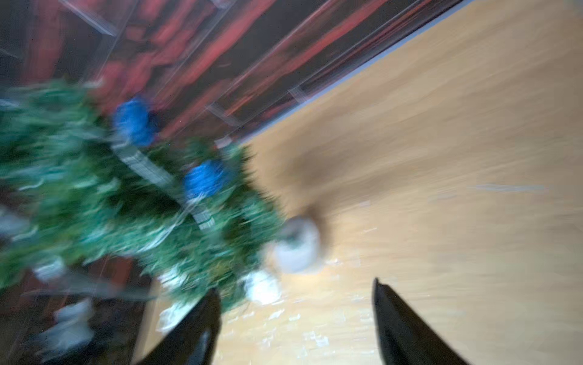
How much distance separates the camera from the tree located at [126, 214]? roughly 160mm
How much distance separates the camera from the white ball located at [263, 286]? roughly 184mm
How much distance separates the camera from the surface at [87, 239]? roughly 149mm
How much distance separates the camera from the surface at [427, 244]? roughly 291mm
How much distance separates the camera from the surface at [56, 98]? roughly 143mm
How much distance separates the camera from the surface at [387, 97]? roughly 424mm
